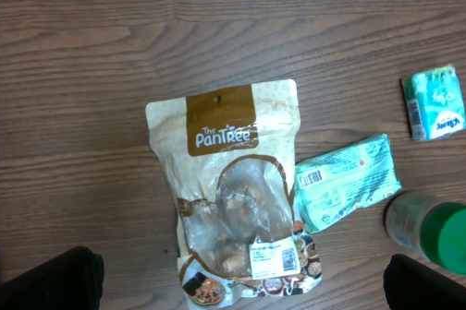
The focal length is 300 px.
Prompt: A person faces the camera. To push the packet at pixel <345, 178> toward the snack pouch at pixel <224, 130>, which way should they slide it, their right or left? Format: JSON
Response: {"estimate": "right"}

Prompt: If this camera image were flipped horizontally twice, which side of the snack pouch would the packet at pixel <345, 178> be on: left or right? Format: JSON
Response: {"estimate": "right"}

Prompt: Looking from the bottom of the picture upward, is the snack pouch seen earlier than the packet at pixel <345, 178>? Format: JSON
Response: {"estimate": "no"}

